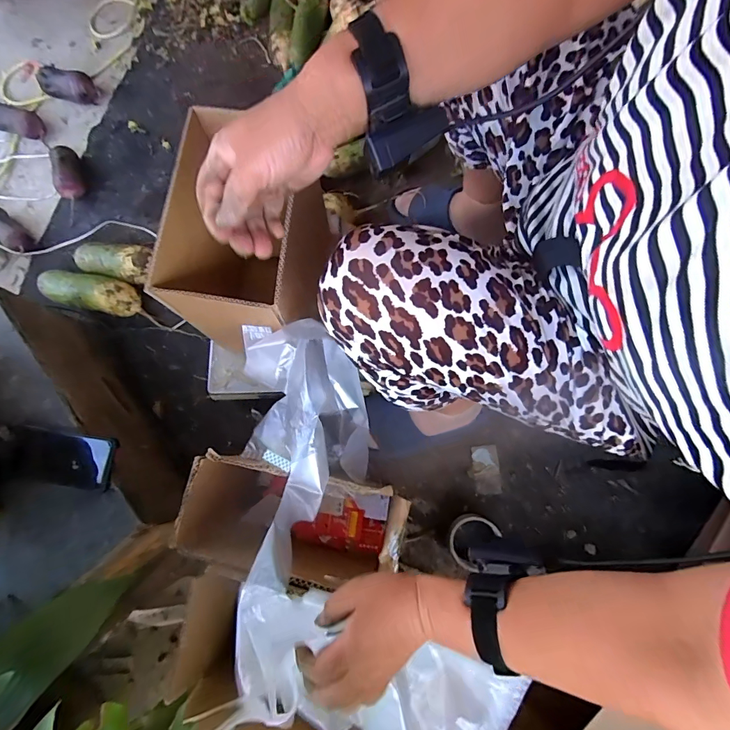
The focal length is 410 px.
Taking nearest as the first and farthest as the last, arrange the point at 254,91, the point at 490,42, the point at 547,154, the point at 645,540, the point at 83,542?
the point at 490,42, the point at 547,154, the point at 83,542, the point at 645,540, the point at 254,91

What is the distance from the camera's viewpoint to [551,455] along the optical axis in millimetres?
726

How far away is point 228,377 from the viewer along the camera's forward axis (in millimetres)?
691

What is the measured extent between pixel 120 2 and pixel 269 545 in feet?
4.046

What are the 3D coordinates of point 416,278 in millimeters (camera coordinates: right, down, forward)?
(42, -70, 335)

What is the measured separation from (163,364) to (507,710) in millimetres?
771

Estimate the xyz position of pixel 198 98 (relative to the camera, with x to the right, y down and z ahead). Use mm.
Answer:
(-378, -605, 931)

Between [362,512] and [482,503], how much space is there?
209mm

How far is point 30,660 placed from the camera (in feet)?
1.548

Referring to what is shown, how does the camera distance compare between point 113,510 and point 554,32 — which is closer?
point 554,32

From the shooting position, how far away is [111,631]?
0.706m

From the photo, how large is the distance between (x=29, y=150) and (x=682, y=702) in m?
1.358

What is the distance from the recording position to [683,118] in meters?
0.222

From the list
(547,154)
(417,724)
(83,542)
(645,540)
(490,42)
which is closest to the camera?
(490,42)

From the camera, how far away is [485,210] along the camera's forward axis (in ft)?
2.338

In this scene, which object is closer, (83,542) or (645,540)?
(83,542)

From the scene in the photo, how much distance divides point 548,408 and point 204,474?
425 millimetres

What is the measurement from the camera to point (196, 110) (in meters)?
0.498

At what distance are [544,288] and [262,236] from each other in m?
0.267

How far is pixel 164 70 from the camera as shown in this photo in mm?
933

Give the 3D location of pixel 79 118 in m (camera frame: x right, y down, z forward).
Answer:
(-0.648, -0.559, 0.920)

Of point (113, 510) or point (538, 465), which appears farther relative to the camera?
point (538, 465)

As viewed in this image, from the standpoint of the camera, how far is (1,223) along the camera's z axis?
84.4 centimetres
